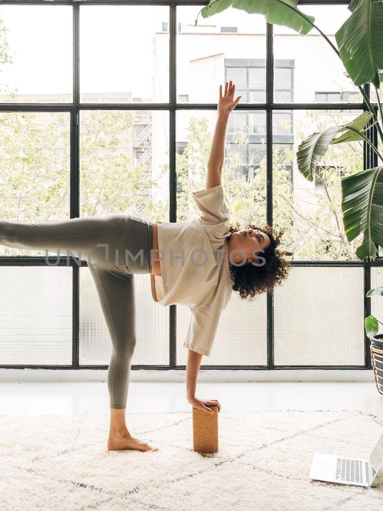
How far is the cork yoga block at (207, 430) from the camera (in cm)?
218.0
